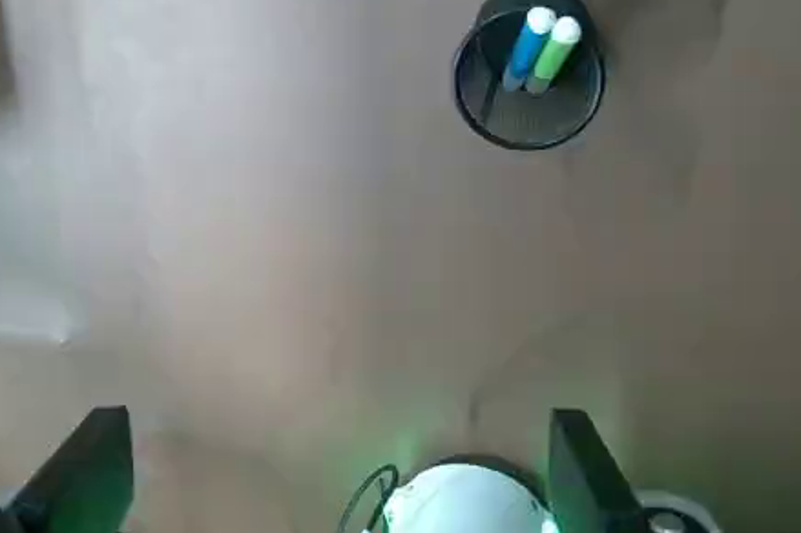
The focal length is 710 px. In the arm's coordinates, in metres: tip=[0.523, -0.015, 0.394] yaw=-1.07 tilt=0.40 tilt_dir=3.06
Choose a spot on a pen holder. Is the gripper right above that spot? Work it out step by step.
Pen holder: at (528, 121)
Where the gripper would land: (492, 26)
Error right in the picture ≈ 0.028 m
Error up in the picture ≈ -0.059 m
Picture right, in the arm's axes = (cos(yaw), sin(yaw)) = (cos(-1.07), sin(-1.07)) = (0.480, -0.877)
Picture up, in the arm's axes = (-sin(yaw), cos(yaw)) = (0.877, 0.480)
Move = error right × picture right + error up × picture up = 0.028 × (0.480, -0.877) + (-0.059) × (0.877, 0.480) = (-0.038, -0.053) m
Target = tip + move = (0.523, -0.015) + (-0.038, -0.053) = (0.485, -0.068) m
Distance to move = √((-0.038)² + (-0.053)²) = 0.065 m
Lined up (within 0.02 m)? 0.065 ≥ 0.02, so no
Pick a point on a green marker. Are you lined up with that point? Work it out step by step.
Green marker: at (555, 55)
Where the gripper would land: (492, 26)
Error right in the picture ≈ 0.041 m
Error up in the picture ≈ -0.002 m
Picture right, in the arm's axes = (cos(yaw), sin(yaw)) = (cos(-1.07), sin(-1.07)) = (0.480, -0.877)
Picture up, in the arm's axes = (-sin(yaw), cos(yaw)) = (0.877, 0.480)
Move = error right × picture right + error up × picture up = 0.041 × (0.480, -0.877) + (-0.002) × (0.877, 0.480) = (0.018, -0.037) m
Target = tip + move = (0.523, -0.015) + (0.018, -0.037) = (0.541, -0.052) m
Distance to move = √(0.018² + (-0.037)²) = 0.041 m
Lined up (within 0.02 m)? 0.041 ≥ 0.02, so no
